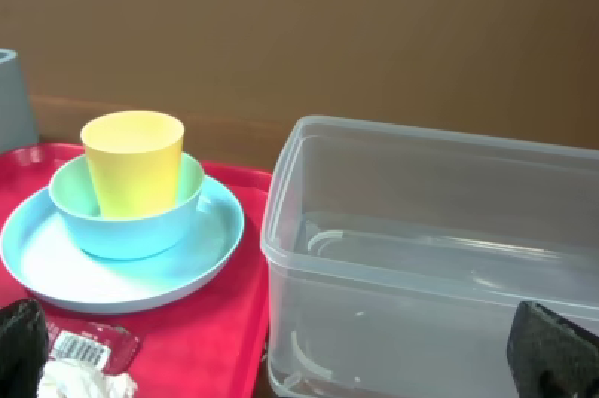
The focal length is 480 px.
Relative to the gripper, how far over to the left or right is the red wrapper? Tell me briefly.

Just about 0.110m left.

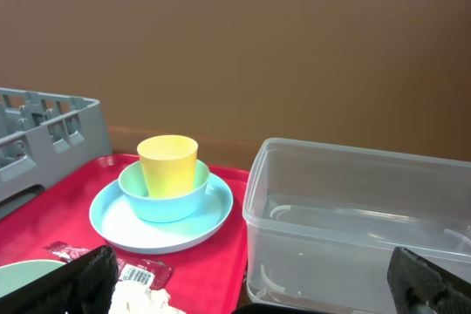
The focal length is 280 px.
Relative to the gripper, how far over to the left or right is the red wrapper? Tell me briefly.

Just about 0.109m left.

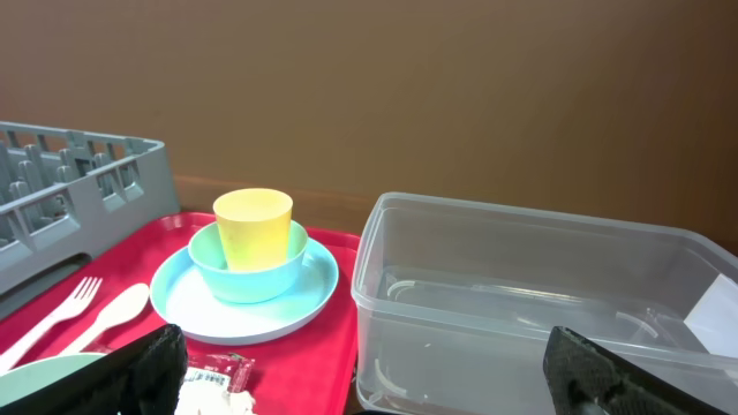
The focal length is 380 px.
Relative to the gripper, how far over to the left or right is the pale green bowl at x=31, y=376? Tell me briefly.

Just about 0.212m left.

